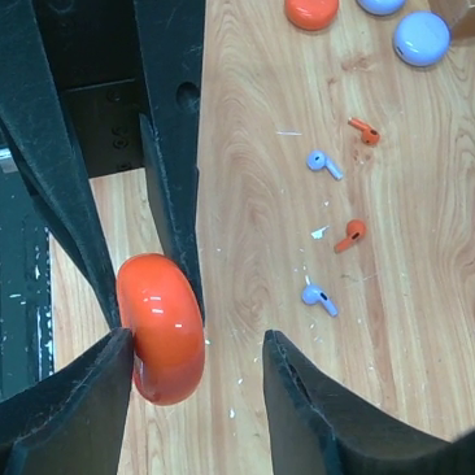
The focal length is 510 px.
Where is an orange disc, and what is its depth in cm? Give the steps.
Position in the image: (313, 0)
Opposite edges: (284, 3), (338, 3)
Size in pixels = 338 - 284 = 54 px
Actual size ≈ 4.8 cm
Distance from the camera = focal length · actual size / size in pixels = 510 · 4.8 / 54 = 45.3 cm
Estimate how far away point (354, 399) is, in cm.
9.5
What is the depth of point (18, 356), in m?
0.399
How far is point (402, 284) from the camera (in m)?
0.429
